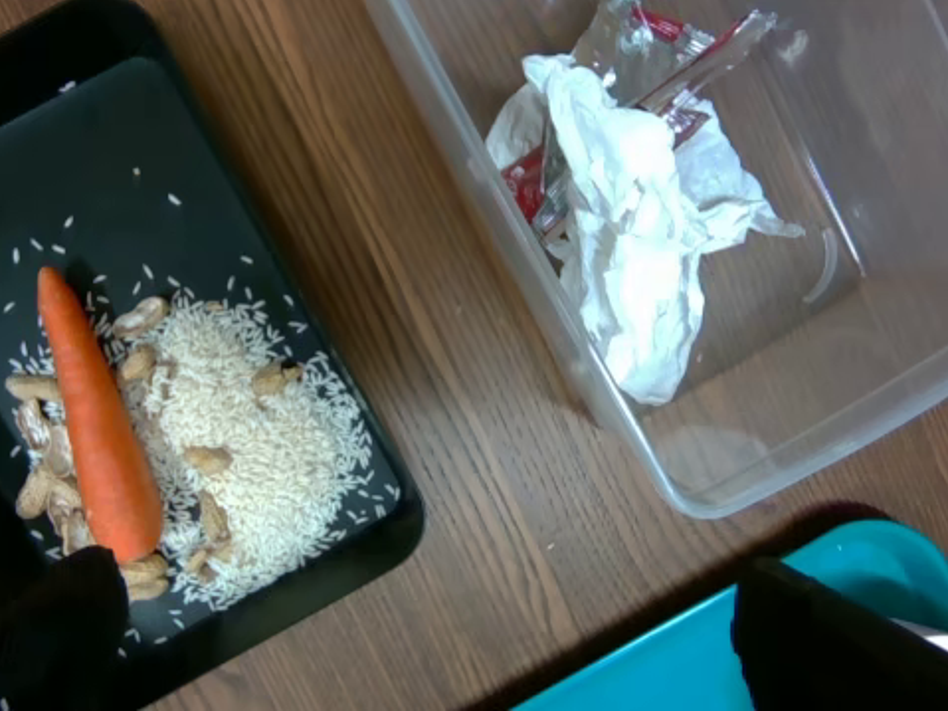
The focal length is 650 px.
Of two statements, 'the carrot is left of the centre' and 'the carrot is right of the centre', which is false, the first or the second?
the second
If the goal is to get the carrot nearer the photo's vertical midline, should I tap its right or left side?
left
